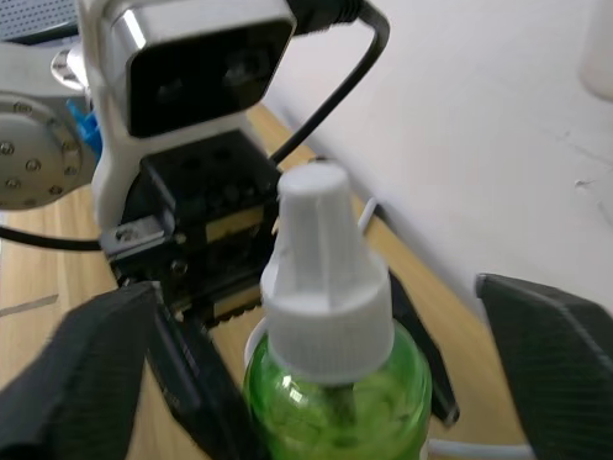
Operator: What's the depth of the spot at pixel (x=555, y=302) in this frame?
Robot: 8.2 cm
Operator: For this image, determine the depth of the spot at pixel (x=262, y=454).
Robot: 11.2 cm
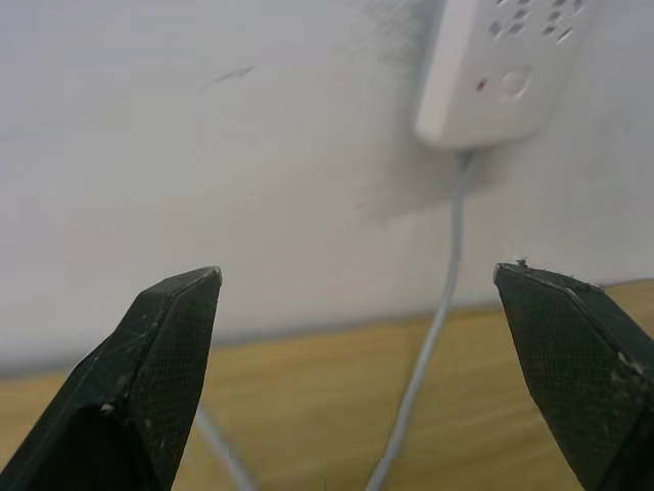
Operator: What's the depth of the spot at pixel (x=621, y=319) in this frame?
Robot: 6.9 cm
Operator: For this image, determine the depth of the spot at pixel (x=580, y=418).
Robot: 7.0 cm
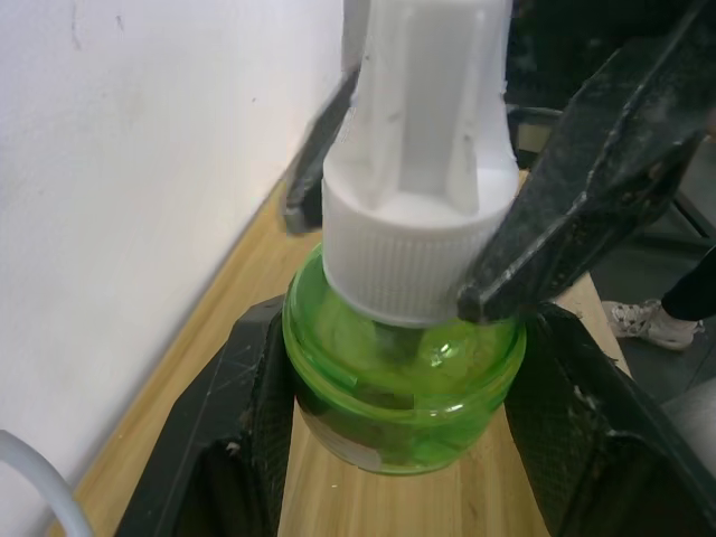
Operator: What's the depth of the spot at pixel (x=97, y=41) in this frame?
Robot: 22.8 cm
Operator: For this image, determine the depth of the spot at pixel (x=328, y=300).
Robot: 6.8 cm
